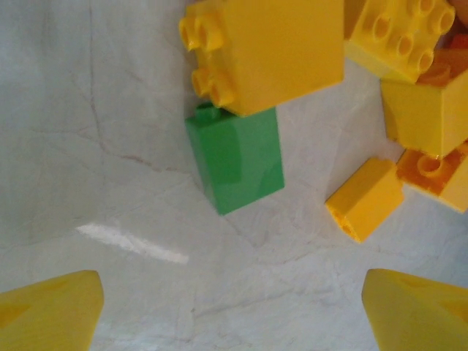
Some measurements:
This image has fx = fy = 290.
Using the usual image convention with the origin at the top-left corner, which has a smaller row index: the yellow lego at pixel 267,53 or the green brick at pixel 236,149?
The yellow lego.
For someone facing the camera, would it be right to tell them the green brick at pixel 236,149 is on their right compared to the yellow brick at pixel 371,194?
Yes.
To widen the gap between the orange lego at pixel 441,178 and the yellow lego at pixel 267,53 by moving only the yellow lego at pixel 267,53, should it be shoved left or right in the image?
Left.
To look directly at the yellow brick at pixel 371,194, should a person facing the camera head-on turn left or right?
Left.
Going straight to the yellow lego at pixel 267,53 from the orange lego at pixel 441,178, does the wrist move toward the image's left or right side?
Left.
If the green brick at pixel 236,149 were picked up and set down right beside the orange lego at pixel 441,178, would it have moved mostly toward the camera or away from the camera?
Away from the camera.
